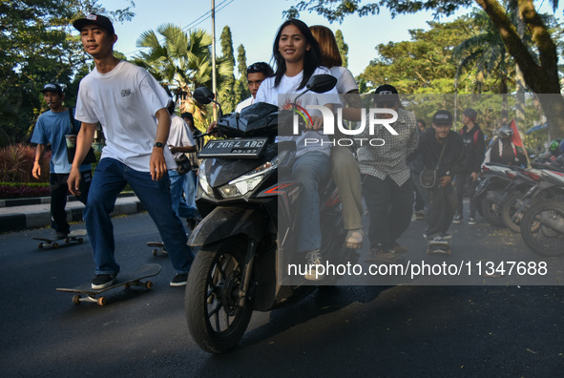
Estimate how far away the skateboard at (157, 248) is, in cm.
583.6
